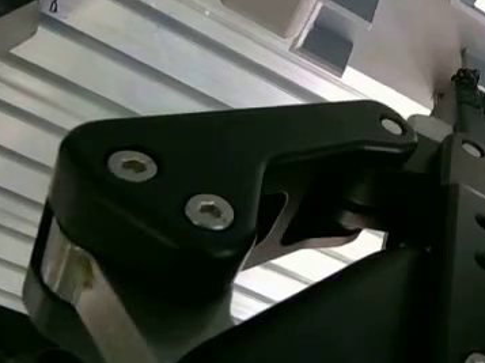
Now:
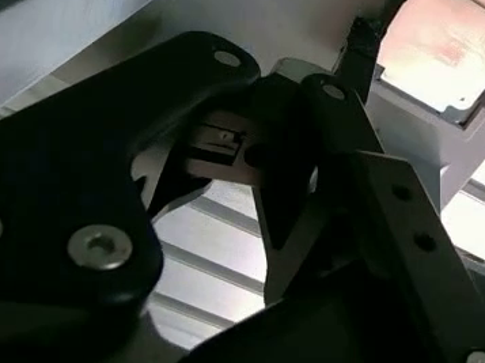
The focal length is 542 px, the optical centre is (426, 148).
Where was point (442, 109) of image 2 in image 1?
out of view
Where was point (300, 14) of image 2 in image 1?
out of view
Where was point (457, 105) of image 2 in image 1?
out of view
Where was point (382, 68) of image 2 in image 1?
out of view
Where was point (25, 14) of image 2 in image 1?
out of view
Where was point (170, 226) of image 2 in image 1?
hidden
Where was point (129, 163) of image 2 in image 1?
on the gripper
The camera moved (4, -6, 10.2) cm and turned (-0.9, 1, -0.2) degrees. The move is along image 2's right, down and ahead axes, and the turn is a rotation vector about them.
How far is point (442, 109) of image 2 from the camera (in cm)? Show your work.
Same point in image 1: out of view, so can't triangulate
Depth ≈ 21.2 cm
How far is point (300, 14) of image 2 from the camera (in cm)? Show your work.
Same point in image 1: out of view, so can't triangulate
Depth ≈ 20.4 cm
